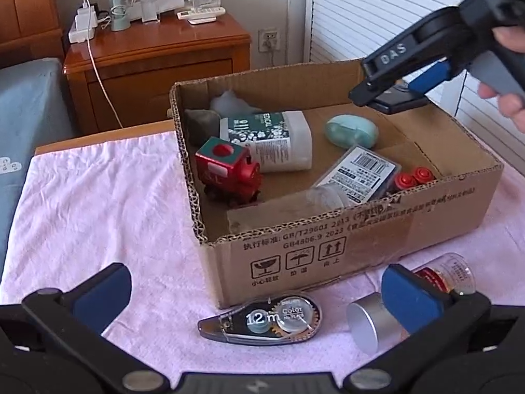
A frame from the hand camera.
Would the left arm have the shorter reach to the pink cloth at pixel <95, 207>, if arms stood at the photo's left and right edges? yes
After rotating the image 180 degrees, would the red toy train at pixel <230, 176> be shown lower than the white bottle at pixel <150, 1>? no
Drawing a vertical divider line midway between the red toy train at pixel <230, 176> and the white bottle at pixel <150, 1>, which side of it is the white bottle at pixel <150, 1> on, left or right? left
If a lid made to fit the cardboard box at pixel <319, 249> were put over the red toy train at pixel <230, 176>, would it be too small? no
The gripper is over the red toy train at pixel <230, 176> and must go to the white bottle at pixel <150, 1>. Which way across the image should it move, left or right? left
